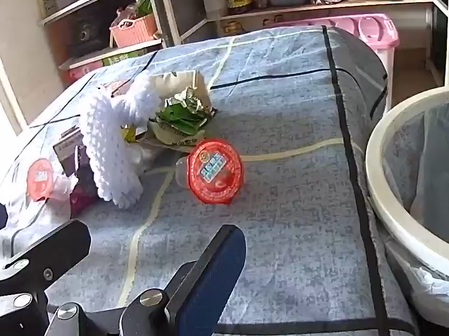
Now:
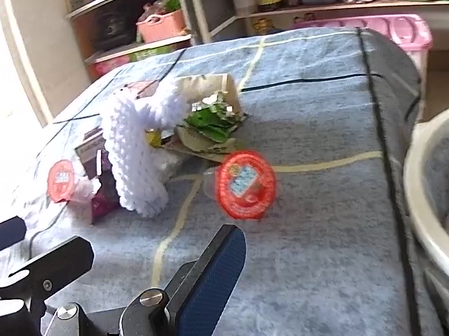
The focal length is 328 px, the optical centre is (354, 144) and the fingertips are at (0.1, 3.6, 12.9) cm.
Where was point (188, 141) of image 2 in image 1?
[160, 135]
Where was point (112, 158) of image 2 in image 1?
[89, 152]
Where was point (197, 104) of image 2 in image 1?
[168, 100]
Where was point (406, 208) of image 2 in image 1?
[367, 189]
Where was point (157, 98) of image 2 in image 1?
[131, 94]
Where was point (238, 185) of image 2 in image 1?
[207, 171]
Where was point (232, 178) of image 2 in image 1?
[201, 164]
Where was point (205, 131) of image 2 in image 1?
[176, 125]
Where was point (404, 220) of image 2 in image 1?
[365, 199]
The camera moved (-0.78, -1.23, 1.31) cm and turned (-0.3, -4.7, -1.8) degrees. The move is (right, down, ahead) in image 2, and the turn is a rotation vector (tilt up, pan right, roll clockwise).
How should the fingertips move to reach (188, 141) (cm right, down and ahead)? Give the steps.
Same point in image 1: (160, 135)
Lens distortion: too large to triangulate
Depth by eye ≈ 25.5 cm
Right of the camera ≈ -14.3 cm
Down from the camera ≈ -0.2 cm
Offset = (right, down, depth) − fingertips = (-14.3, -0.2, 25.5) − (0.1, 3.6, 12.9) = (-14.4, -3.8, 12.6) cm
Is that point where the fingertips would close? no
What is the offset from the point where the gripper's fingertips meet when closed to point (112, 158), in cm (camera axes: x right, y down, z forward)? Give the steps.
Same point in image 1: (89, 152)
Lens distortion: too large to triangulate
Depth by eye ≈ 20.2 cm
Right of the camera ≈ -18.7 cm
Down from the camera ≈ 1.1 cm
Offset = (right, down, depth) − fingertips = (-18.7, 1.1, 20.2) − (0.1, 3.6, 12.9) = (-18.8, -2.5, 7.3) cm
Is that point where the fingertips would close? no
